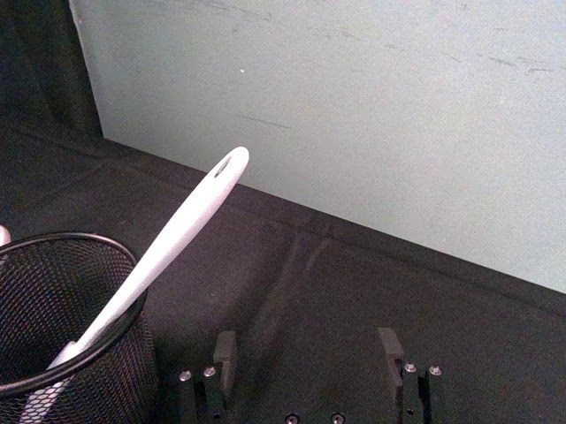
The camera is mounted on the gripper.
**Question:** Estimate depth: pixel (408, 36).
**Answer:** 0.530 m

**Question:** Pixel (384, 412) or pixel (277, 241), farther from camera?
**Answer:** pixel (277, 241)

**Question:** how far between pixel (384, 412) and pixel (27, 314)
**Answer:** 0.222 m

